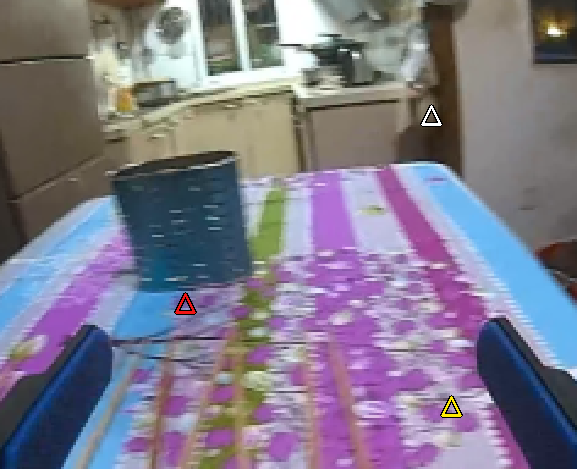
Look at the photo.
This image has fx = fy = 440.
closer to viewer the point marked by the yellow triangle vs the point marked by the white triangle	The point marked by the yellow triangle.
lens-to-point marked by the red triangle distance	47.5 cm.
